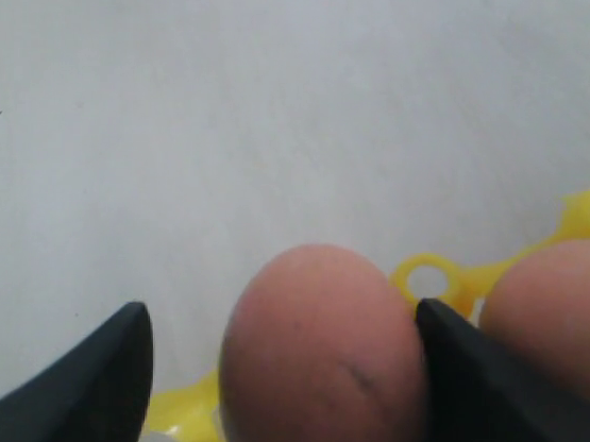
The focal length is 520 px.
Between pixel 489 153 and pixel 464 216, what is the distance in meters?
0.029

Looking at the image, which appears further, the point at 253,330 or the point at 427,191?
the point at 427,191

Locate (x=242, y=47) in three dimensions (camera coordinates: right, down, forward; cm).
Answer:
(-2.6, -8.7, 25.7)

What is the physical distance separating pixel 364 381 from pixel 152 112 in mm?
193

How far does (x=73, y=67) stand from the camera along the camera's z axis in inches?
11.05

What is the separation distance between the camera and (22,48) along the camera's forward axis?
30.1 cm

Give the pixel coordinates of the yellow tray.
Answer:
(430, 278)

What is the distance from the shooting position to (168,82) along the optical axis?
0.257 m

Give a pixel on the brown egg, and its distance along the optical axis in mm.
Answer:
(323, 362), 92 mm

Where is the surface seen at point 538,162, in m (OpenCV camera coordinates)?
(0.086, -0.021, 0.188)

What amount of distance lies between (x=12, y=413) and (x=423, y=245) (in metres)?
0.138

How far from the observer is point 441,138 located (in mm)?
203

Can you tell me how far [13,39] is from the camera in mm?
308

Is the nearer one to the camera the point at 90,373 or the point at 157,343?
the point at 90,373

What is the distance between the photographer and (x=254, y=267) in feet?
0.629

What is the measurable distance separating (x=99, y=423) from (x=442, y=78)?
0.186 metres

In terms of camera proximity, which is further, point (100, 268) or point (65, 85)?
point (65, 85)

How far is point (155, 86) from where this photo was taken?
25.7 centimetres

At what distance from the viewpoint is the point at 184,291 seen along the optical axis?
0.634 feet
